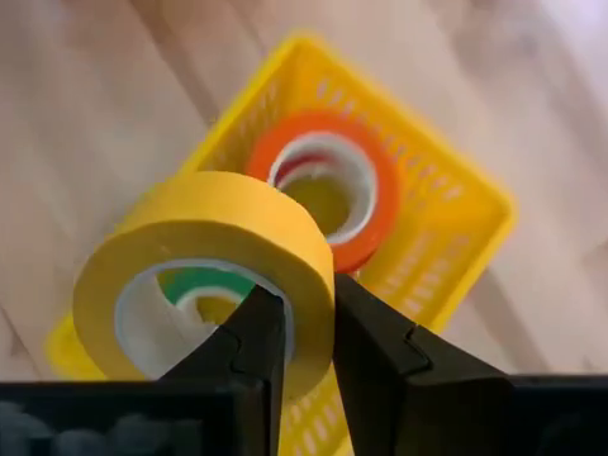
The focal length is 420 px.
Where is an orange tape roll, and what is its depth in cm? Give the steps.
Pixel: (319, 147)
Endpoints: (281, 122), (385, 234)
Span in pixels = sqrt((385 - 281)**2 + (234 - 122)**2) = 153 px
Actual span ~ 6.0 cm
Depth = focal length * actual span / span in pixels = 420 * 6.0 / 153 = 16.5 cm
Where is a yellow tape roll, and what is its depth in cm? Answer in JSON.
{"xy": [213, 219], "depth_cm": 8.4}
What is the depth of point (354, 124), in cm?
16.2
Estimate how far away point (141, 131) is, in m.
0.207
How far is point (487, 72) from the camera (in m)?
0.219
